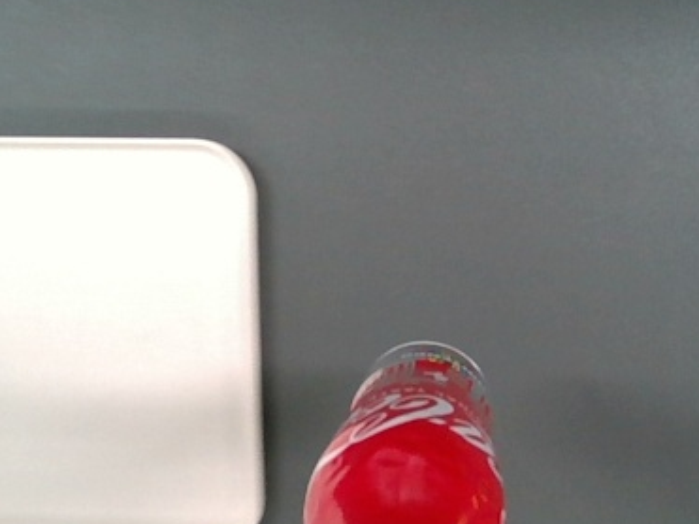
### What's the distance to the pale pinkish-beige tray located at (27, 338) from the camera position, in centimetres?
Depth: 47.3 centimetres.

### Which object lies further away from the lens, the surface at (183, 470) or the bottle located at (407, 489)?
I'd go with the surface at (183, 470).

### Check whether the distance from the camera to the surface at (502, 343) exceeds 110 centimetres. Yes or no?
No

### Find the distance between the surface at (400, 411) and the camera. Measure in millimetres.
The surface at (400, 411) sits about 188 millimetres away.

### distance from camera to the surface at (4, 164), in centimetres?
Somewhere near 47.0 centimetres.

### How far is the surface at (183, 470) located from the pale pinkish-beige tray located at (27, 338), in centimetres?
About 12.7 centimetres apart.

